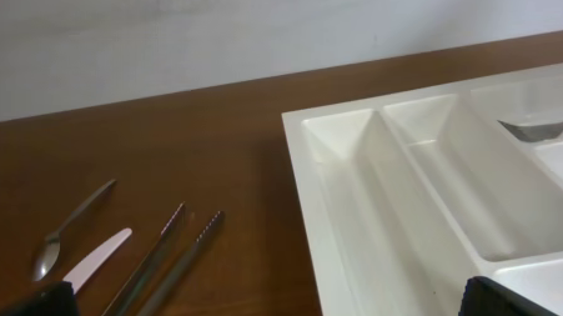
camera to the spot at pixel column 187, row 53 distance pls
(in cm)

59.2 cm

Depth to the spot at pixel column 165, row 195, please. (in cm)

41.2 cm

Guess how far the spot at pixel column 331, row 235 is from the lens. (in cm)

27.1 cm

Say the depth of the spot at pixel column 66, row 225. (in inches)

15.3 in

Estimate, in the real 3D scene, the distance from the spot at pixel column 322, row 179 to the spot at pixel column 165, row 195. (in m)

0.160 m

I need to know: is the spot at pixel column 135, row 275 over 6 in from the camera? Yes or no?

yes

